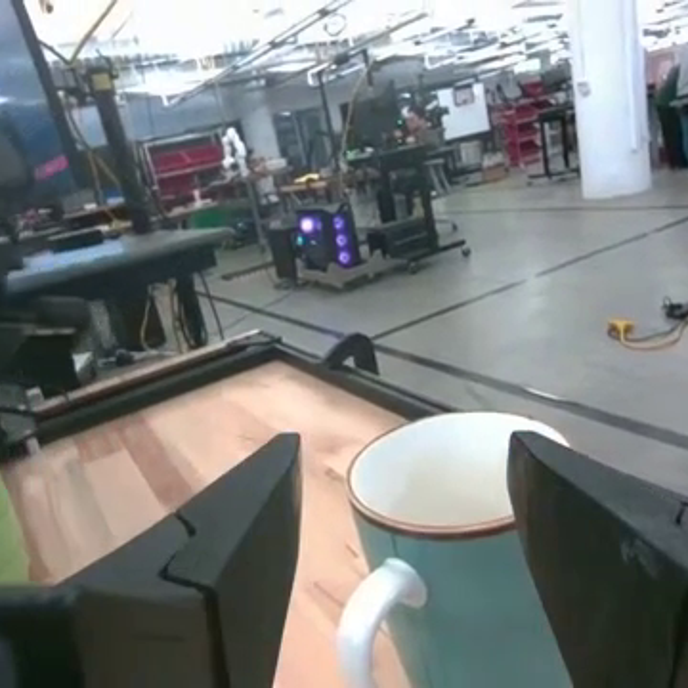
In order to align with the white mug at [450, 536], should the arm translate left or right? right
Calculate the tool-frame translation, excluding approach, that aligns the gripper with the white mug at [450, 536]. right by 1.0 inches and down by 3.2 inches
